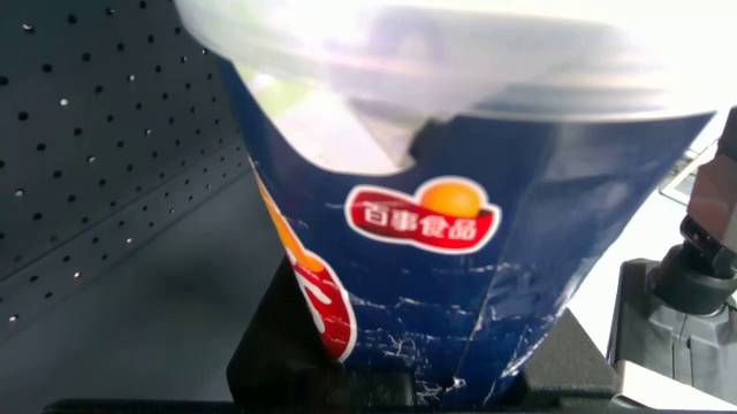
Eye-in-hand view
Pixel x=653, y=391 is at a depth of 38.8 cm.
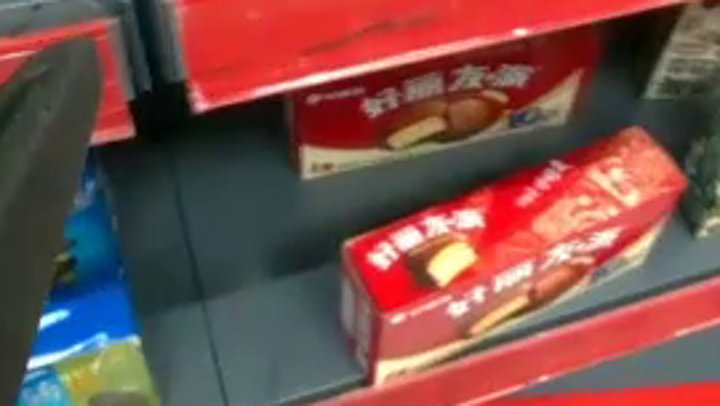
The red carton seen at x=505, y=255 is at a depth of 49.8 cm.
